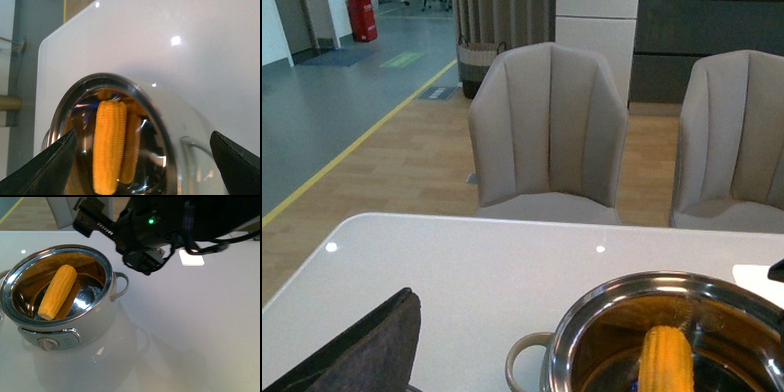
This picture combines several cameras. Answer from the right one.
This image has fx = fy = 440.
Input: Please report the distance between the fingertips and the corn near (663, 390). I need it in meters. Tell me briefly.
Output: Roughly 0.27 meters.
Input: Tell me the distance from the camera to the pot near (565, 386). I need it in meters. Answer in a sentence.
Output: I'd estimate 0.34 meters.
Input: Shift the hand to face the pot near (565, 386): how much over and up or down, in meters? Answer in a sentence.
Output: Go 0.00 meters left and 0.22 meters down.
